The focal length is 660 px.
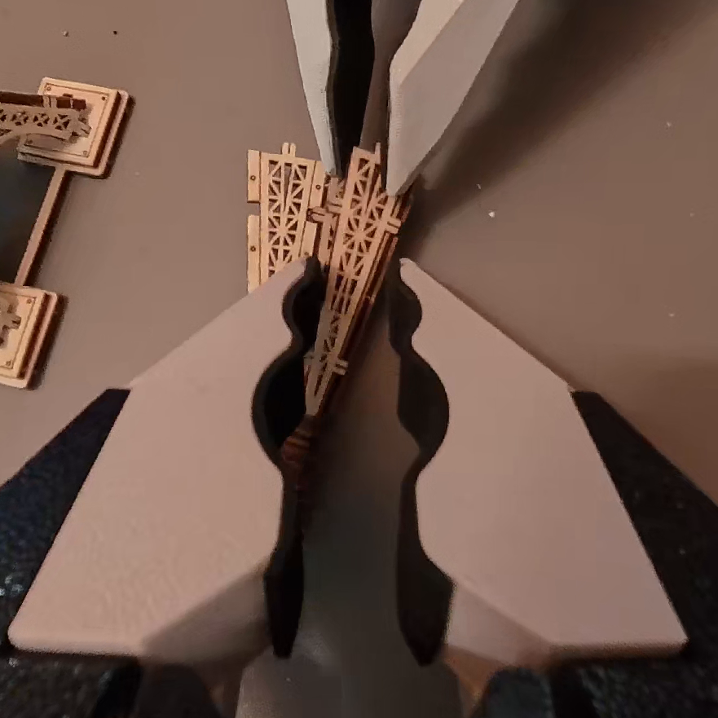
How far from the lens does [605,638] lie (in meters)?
0.066

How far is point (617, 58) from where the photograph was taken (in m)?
0.164

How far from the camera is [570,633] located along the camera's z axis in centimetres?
6.6

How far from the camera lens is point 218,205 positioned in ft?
0.554

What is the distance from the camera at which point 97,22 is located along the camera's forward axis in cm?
18.4

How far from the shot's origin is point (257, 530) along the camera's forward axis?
0.248 feet
